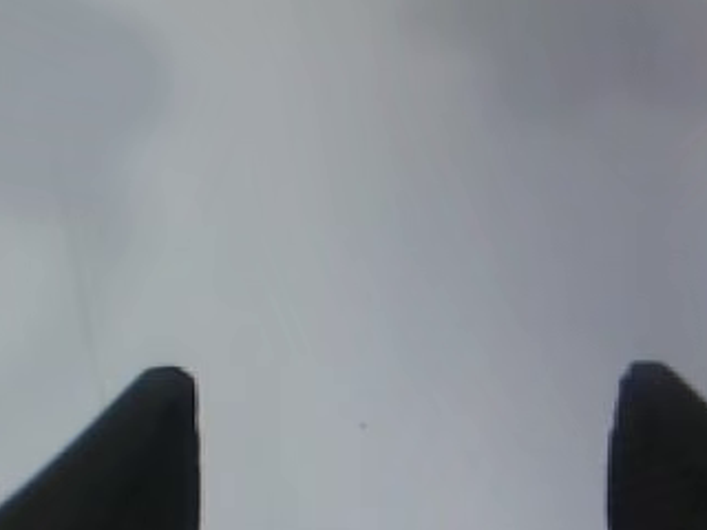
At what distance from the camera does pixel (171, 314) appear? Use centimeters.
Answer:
25.1
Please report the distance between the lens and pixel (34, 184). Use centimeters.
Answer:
24.4
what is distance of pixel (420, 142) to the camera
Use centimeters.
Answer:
25.6
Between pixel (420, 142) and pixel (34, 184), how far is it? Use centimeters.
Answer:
8.8
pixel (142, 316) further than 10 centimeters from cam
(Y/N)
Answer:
Y
